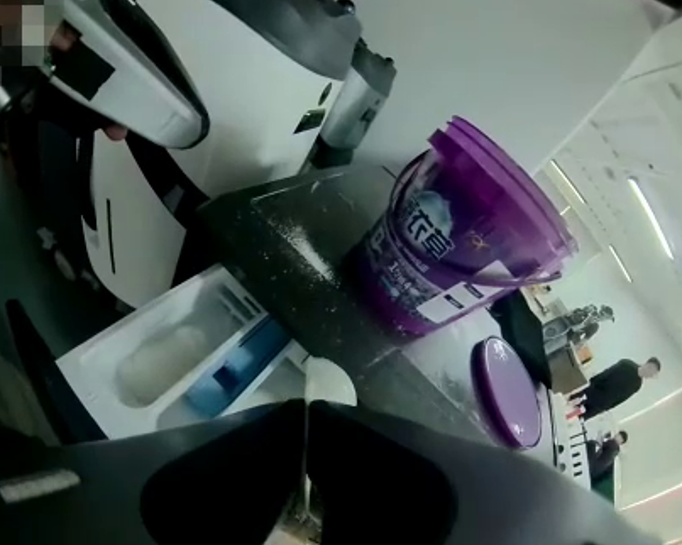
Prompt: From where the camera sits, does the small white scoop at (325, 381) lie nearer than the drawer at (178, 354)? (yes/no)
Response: yes

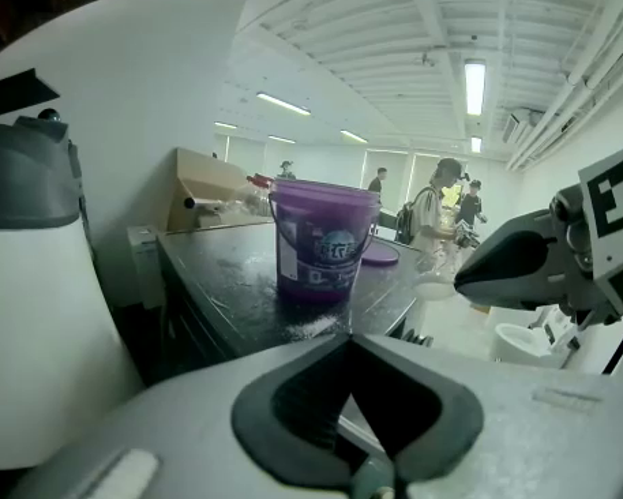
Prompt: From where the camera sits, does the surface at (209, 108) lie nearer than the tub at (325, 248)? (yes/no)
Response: no

